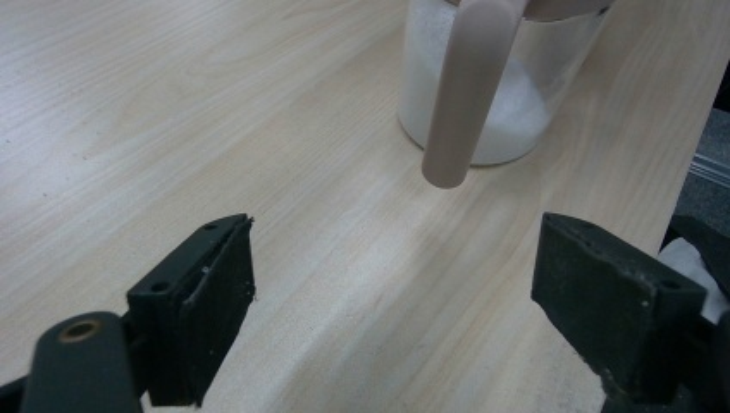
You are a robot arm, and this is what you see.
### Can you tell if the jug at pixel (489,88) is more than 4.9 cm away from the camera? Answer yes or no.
Yes

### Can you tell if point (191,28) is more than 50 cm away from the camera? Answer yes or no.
No

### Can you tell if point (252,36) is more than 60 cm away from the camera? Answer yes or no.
No

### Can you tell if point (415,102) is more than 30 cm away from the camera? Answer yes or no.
No

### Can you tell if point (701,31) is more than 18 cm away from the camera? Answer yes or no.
Yes

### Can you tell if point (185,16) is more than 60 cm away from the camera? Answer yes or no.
No

